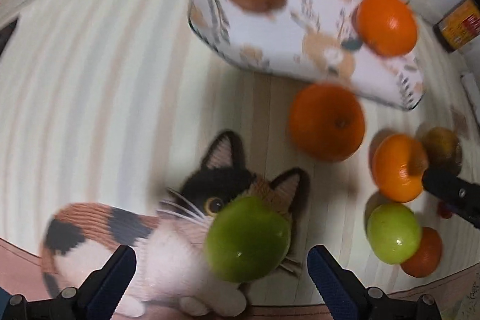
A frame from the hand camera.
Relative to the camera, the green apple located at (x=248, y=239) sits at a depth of 0.13 m.
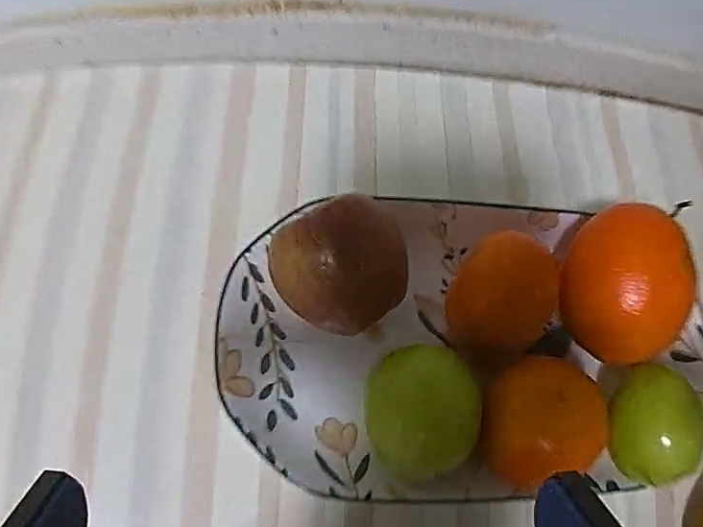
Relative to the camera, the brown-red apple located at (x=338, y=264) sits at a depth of 0.26 m.
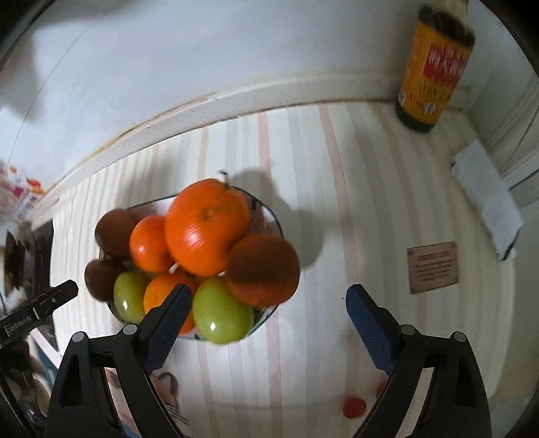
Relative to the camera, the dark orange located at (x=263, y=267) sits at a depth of 0.13 m.
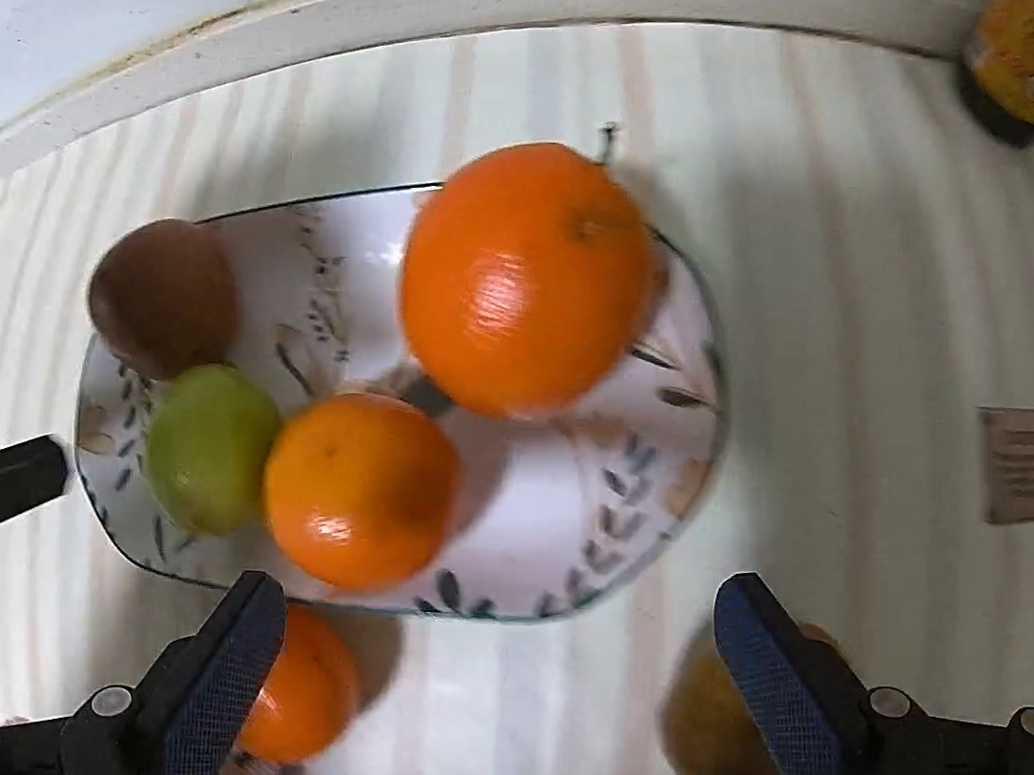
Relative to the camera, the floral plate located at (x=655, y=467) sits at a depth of 0.19 m.
